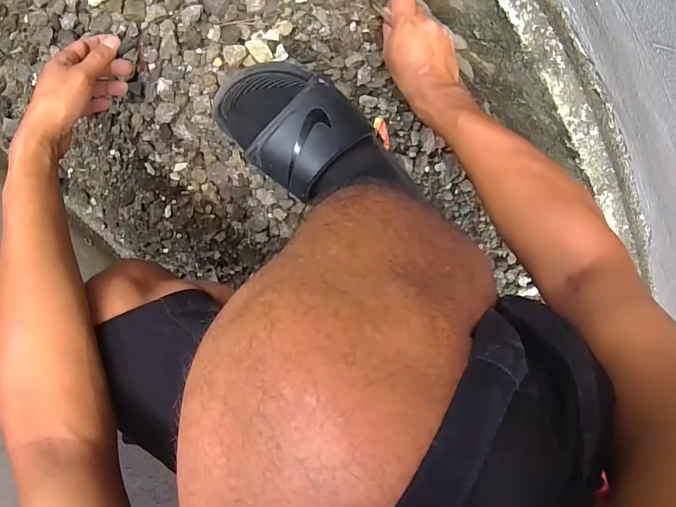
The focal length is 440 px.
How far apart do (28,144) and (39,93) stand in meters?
0.052

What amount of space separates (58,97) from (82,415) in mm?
238

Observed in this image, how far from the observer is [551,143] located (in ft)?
1.257

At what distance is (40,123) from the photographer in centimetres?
26.5

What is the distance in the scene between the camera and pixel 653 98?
8.63 inches

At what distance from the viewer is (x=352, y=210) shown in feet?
0.625

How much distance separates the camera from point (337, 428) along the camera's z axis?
100 millimetres

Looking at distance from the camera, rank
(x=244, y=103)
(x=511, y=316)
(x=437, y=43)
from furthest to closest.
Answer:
(x=244, y=103) > (x=437, y=43) > (x=511, y=316)

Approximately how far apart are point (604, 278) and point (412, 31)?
28.1cm

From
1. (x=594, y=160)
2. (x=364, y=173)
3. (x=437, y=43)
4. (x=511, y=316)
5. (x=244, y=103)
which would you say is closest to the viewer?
(x=511, y=316)

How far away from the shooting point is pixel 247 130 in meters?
0.431

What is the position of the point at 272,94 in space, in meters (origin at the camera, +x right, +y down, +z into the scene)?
(-0.066, -0.163, 0.422)

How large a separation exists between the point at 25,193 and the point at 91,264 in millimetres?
213

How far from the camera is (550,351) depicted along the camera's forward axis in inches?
6.20

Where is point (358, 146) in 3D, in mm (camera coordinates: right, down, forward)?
(22, -115, 458)

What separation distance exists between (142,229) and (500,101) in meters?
0.450

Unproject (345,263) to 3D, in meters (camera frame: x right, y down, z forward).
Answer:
(0.003, 0.003, 0.151)

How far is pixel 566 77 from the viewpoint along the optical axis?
299 mm

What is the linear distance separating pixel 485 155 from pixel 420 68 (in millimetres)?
111

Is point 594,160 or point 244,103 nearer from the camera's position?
point 594,160

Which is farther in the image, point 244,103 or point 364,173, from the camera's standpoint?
point 364,173

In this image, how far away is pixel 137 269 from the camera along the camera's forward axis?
12.53 inches

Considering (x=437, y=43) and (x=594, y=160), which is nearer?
(x=594, y=160)
